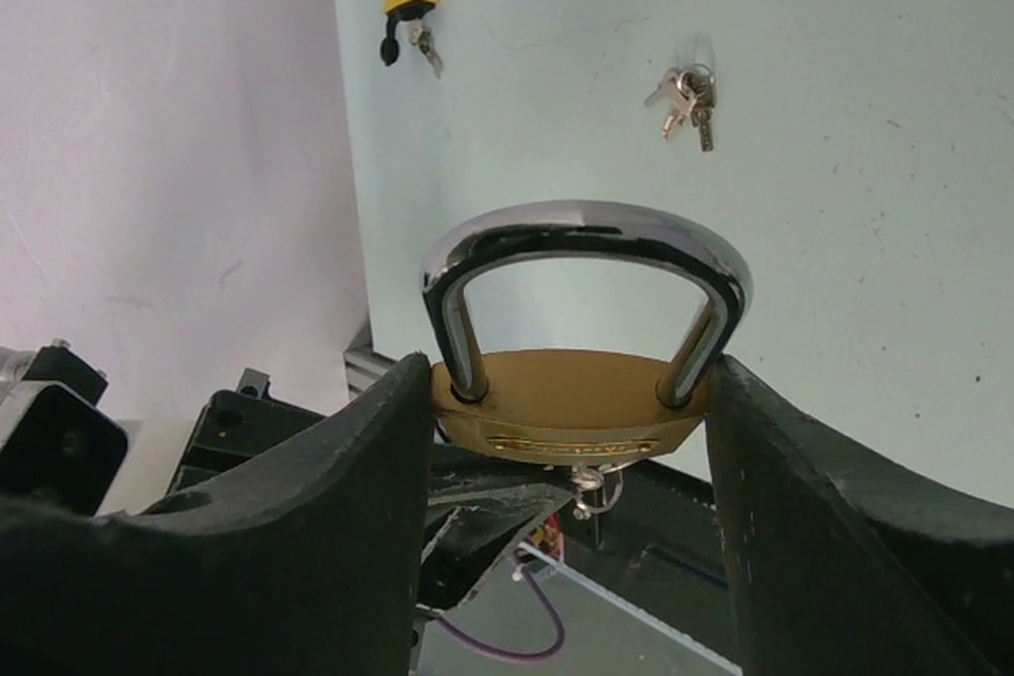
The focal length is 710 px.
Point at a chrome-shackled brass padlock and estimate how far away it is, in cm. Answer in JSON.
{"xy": [567, 407], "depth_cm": 14.4}
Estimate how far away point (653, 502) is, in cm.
52.4
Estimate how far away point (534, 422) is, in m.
0.142
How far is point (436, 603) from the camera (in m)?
0.237
